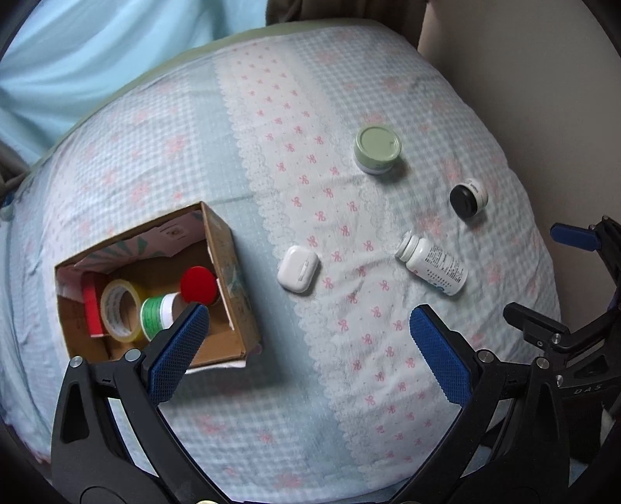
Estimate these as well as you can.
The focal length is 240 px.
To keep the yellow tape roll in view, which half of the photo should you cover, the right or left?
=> Right
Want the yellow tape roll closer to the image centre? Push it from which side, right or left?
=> Left
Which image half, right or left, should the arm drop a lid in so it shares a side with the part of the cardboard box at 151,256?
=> Left
